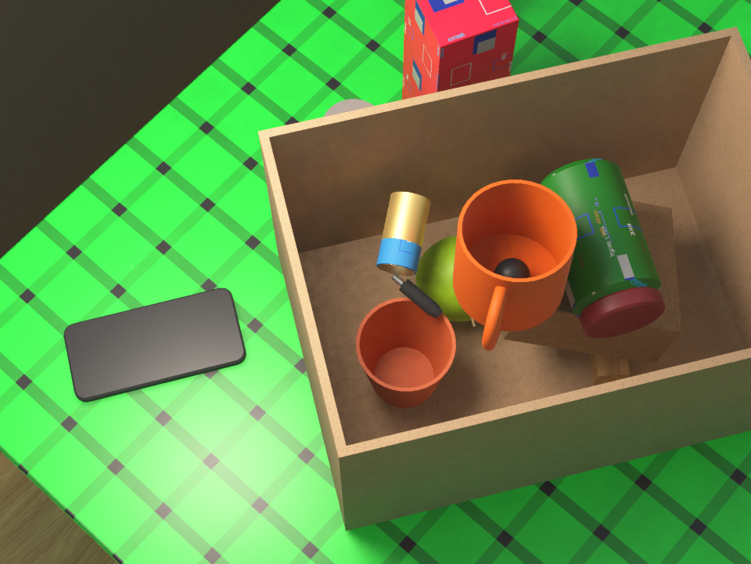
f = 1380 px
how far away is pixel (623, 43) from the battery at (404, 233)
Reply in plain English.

The battery at (404, 233) and pixel (623, 43) are 14.4 inches apart.

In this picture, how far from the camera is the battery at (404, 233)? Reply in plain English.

Along the camera's viewing axis, the battery at (404, 233) is 43.2 inches out.

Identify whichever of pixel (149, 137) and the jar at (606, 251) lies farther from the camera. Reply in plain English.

Of pixel (149, 137) and the jar at (606, 251), the one with the larger depth is pixel (149, 137).

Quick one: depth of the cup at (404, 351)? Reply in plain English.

From where the picture was taken, the cup at (404, 351) is about 46.9 inches away.

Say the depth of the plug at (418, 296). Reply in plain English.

The photo places the plug at (418, 296) at a depth of 43.8 inches.

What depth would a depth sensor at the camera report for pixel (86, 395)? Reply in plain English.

Looking through the camera, pixel (86, 395) is about 46.3 inches away.

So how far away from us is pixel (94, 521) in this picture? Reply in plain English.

Pixel (94, 521) has a depth from the camera of 44.9 inches.

